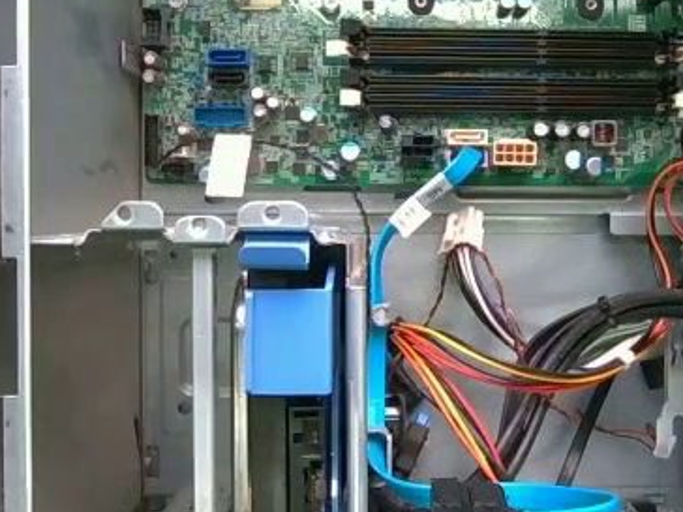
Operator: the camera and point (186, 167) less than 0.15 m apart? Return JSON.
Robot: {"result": false}
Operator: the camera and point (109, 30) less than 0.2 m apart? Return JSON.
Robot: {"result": false}
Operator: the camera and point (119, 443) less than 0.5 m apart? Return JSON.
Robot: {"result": true}
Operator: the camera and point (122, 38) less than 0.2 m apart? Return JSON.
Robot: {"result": false}
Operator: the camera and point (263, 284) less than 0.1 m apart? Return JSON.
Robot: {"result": false}
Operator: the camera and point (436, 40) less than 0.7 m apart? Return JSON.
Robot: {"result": true}
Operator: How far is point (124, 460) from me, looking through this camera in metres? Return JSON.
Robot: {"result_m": 0.310}
